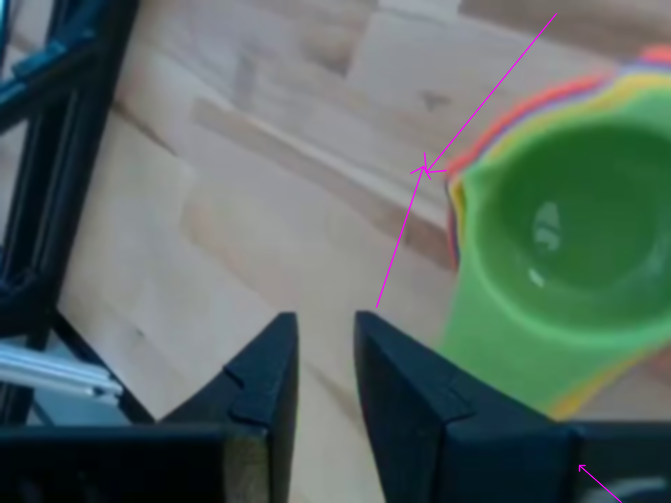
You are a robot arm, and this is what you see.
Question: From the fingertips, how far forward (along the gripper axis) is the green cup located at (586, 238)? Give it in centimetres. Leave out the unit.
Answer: 4.2

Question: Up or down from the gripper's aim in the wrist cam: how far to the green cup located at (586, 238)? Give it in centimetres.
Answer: up: 0.9

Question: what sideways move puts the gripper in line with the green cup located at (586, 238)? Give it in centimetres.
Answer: right: 8.6

